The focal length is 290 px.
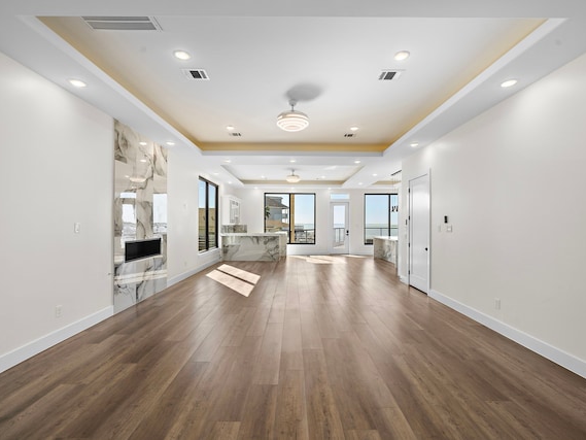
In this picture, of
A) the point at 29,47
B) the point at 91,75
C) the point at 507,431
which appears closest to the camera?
the point at 507,431

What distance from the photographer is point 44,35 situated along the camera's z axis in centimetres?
222

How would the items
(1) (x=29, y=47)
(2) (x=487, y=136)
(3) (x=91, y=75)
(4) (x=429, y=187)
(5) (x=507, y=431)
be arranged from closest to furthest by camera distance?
(5) (x=507, y=431), (1) (x=29, y=47), (3) (x=91, y=75), (2) (x=487, y=136), (4) (x=429, y=187)

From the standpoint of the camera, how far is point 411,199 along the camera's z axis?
5.87 meters

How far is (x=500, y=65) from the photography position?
2.59 m

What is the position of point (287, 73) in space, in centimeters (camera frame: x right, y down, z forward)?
(-6, -161, 317)

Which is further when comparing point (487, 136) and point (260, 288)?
point (260, 288)

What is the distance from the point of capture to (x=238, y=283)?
587cm

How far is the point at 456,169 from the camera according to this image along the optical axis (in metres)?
4.23

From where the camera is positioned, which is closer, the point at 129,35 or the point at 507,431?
the point at 507,431

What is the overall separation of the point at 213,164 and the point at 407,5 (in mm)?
5596

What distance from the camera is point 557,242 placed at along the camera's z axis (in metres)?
2.64

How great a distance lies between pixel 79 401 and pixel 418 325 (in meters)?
3.38

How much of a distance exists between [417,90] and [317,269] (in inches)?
206

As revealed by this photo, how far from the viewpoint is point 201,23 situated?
93.4 inches

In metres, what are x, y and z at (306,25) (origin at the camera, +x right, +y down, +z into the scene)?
(0.11, -1.61, 2.38)

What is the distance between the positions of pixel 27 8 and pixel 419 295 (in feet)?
18.8

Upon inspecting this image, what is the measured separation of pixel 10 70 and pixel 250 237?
7.12 m

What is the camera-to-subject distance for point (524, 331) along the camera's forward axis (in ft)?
9.76

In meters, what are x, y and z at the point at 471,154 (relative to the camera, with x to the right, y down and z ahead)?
(2.41, -0.89, 3.88)

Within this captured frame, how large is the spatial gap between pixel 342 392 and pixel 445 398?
0.73 m

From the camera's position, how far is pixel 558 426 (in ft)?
5.80
